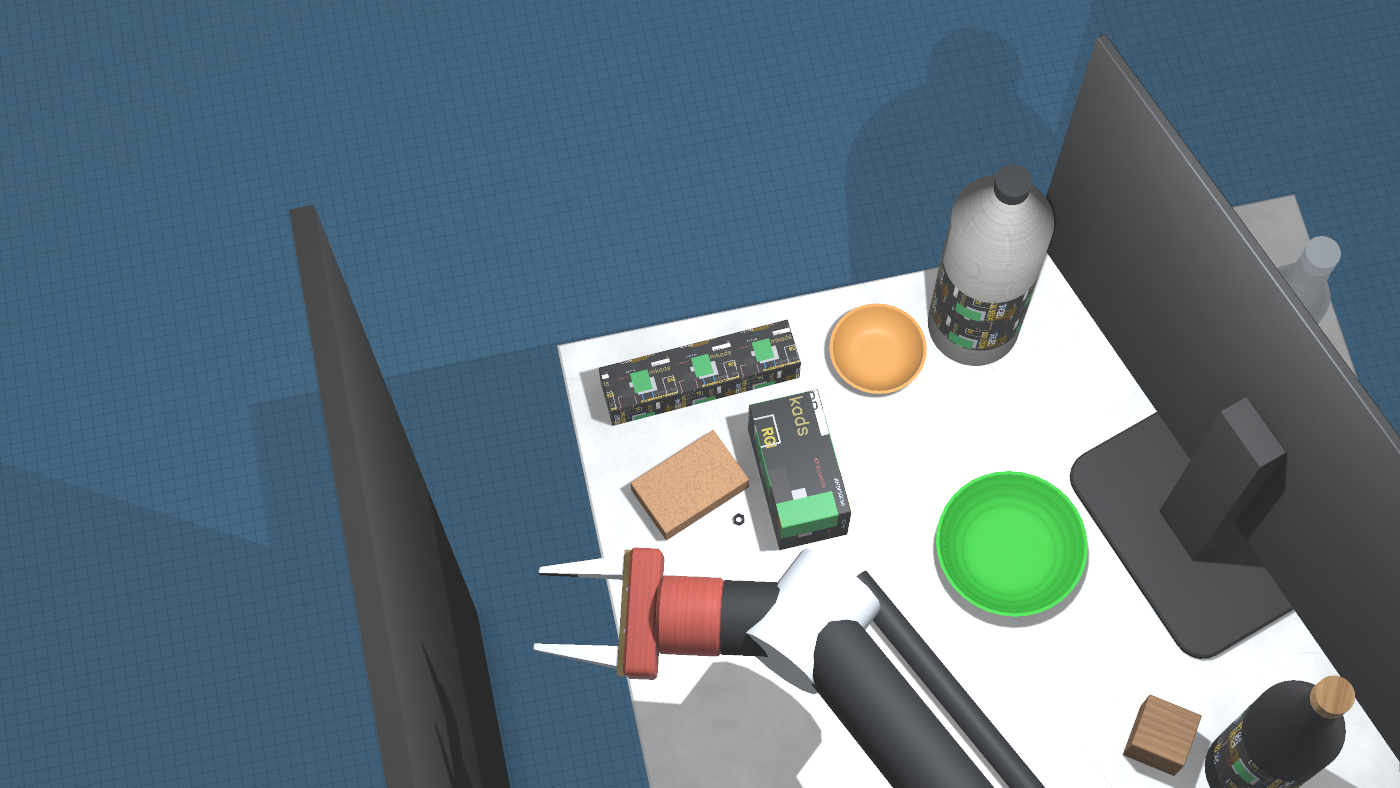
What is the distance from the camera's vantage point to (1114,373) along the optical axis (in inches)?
82.94

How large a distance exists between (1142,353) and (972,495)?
0.680ft

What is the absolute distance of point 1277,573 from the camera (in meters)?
1.933

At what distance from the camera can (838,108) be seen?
321.3 cm

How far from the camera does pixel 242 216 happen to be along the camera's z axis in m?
3.162

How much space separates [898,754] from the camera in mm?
1695

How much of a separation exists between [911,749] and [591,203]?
1601 mm

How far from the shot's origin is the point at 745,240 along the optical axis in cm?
314.2

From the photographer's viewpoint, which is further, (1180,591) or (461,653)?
(461,653)

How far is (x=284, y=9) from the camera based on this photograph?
327.8 cm

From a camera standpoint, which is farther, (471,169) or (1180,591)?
(471,169)

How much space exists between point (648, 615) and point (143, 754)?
1.335m

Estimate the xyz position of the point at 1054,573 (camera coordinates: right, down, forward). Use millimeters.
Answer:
(324, 164, 2030)

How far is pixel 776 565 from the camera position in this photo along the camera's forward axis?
204.4 cm

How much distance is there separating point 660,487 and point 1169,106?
1455 millimetres

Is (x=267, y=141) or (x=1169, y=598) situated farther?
(x=267, y=141)

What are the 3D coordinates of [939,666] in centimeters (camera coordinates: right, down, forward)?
(21.4, 24.3, 198.5)
